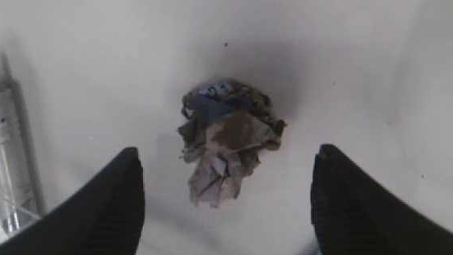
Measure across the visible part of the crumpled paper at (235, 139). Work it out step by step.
True size: about 3.5 cm
Opposite edges: (183, 147), (282, 133)
Size in pixels = sqrt((282 - 183)^2 + (147 - 133)^2) = 100 px
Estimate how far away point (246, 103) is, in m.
0.132
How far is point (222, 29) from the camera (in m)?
0.137
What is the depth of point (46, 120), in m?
0.143
